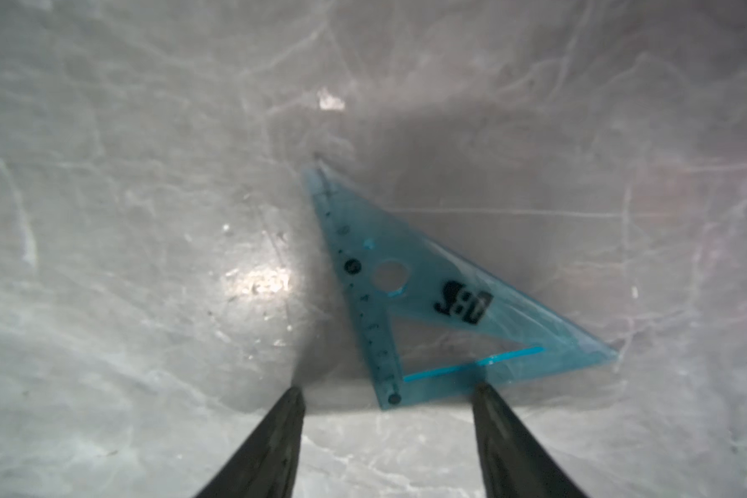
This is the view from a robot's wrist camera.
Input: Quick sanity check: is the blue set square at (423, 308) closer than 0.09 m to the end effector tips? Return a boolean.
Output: true
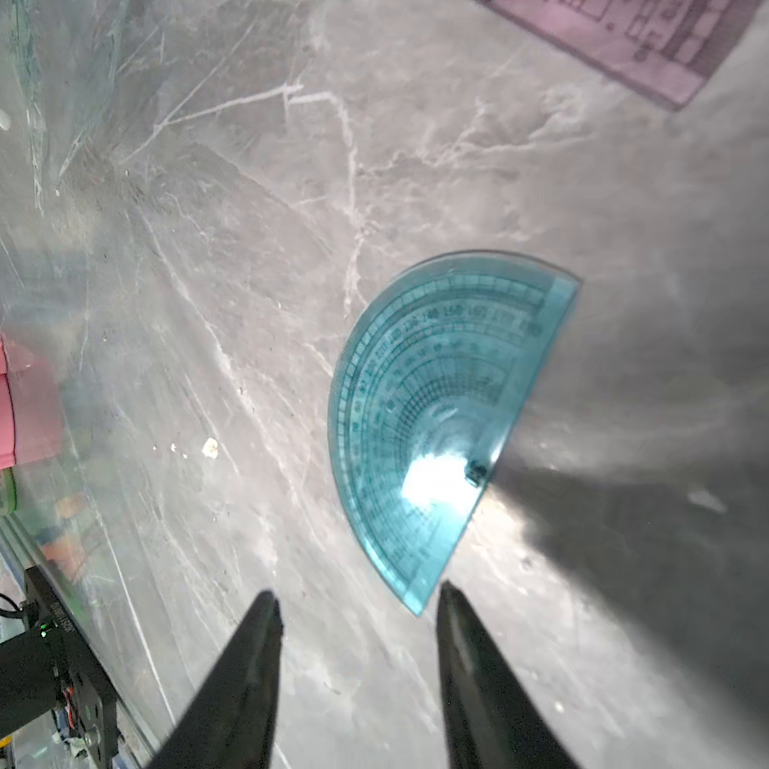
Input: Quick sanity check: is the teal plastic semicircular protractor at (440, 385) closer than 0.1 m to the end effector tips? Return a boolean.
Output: true
